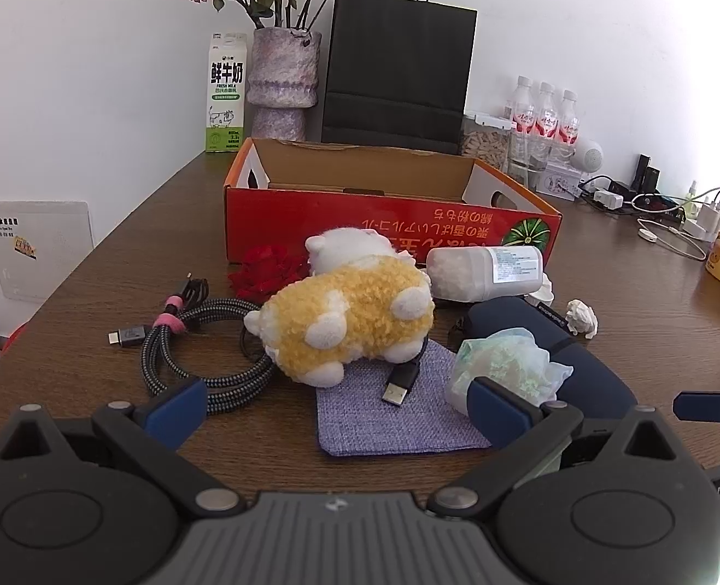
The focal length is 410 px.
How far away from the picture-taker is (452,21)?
1.961 ft

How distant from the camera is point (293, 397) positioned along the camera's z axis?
0.233m

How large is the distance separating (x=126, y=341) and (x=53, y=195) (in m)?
0.894

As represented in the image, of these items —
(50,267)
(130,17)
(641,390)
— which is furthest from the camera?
(50,267)

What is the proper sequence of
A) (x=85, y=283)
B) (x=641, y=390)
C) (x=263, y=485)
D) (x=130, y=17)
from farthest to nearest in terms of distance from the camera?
(x=130, y=17) > (x=85, y=283) > (x=641, y=390) > (x=263, y=485)

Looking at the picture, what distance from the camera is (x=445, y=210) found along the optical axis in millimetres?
354

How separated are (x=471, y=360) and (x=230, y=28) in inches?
31.28

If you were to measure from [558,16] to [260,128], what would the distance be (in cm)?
70.1

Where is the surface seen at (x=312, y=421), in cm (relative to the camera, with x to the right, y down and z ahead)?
(-2.6, 7.2, 22.0)

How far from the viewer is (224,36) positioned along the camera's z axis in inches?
24.43

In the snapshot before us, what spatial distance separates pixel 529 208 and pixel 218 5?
0.569m

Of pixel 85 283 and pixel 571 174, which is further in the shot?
pixel 571 174

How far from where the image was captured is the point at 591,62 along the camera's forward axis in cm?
72.7

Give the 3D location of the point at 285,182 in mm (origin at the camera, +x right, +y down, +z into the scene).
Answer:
(-102, -151, 542)

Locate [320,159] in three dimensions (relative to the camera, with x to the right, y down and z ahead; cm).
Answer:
(-5.2, -18.0, 53.1)

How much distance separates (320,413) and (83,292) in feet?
0.750

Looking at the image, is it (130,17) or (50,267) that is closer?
(130,17)

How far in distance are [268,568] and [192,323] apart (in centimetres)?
24.4

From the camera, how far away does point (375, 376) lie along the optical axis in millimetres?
250

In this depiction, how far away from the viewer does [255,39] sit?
0.608m

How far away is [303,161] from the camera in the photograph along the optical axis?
0.530 meters

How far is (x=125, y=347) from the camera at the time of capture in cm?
24.2

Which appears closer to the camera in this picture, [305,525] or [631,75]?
[305,525]
